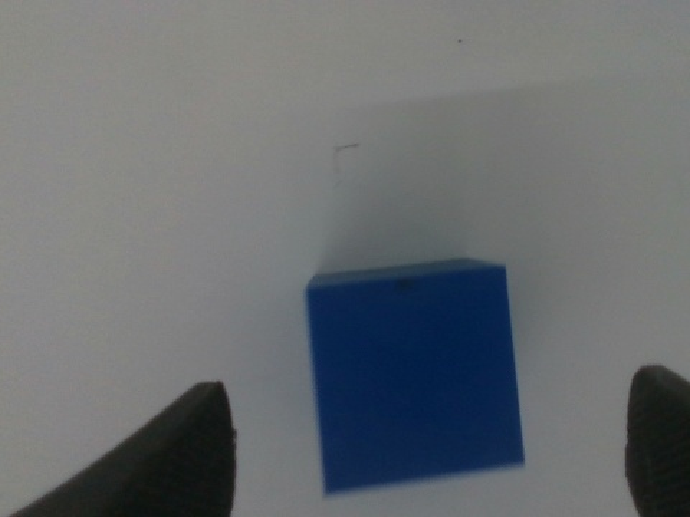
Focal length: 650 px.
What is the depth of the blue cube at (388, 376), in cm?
17.1
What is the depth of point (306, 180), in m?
0.211
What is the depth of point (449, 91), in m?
0.217
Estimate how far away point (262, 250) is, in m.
0.210
